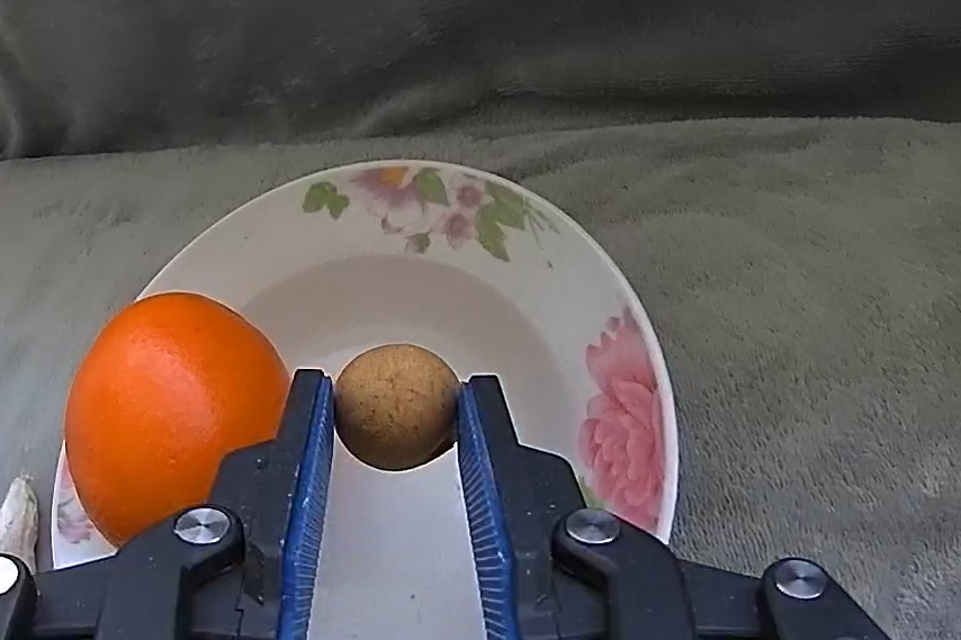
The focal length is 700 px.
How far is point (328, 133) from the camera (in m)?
0.297
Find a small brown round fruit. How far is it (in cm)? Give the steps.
Position in the image: (392, 394)
Edges: (396, 344), (396, 470)
Apparent size = 470 - 344 = 126 px
Real size ≈ 2.3 cm
Depth = focal length · real size / apparent size = 700 · 2.3 / 126 = 12.8 cm
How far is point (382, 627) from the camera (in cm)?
15.4
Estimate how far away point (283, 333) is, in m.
0.213
